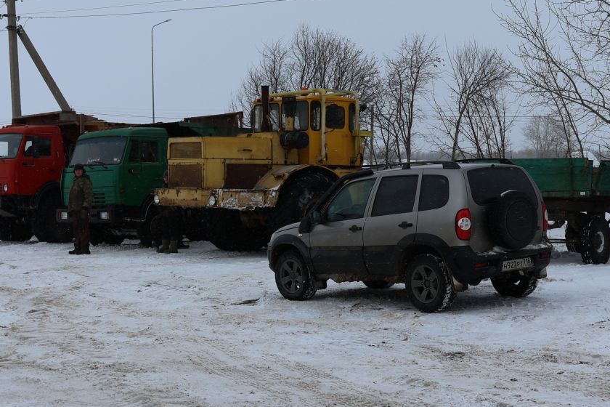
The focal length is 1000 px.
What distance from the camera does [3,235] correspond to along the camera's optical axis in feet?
86.4

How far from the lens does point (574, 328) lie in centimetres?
1086

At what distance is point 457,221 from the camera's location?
1145cm

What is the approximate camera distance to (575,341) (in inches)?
404

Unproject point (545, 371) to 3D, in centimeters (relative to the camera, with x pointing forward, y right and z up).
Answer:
(880, 212, -147)

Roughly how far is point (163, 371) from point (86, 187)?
13231mm

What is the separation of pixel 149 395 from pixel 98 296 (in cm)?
700

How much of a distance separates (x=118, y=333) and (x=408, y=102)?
169ft

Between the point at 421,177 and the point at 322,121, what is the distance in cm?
870

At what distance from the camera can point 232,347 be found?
10.2 m

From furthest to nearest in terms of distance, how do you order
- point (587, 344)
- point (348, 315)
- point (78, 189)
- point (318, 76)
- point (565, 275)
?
1. point (318, 76)
2. point (78, 189)
3. point (565, 275)
4. point (348, 315)
5. point (587, 344)

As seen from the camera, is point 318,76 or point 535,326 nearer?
point 535,326

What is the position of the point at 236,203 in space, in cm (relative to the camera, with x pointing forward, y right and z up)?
(1947, -133, 1)

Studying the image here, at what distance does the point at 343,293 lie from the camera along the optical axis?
45.7 feet

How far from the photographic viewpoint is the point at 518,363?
9196mm

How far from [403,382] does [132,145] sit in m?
15.9

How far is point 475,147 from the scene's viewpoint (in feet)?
182

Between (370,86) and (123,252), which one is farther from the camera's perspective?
(370,86)

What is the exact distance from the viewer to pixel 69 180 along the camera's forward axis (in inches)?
940

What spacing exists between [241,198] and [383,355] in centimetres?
1013

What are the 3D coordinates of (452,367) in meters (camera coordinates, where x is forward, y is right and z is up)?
(9.01, 1.33, -1.47)

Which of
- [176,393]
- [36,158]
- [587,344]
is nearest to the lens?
[176,393]
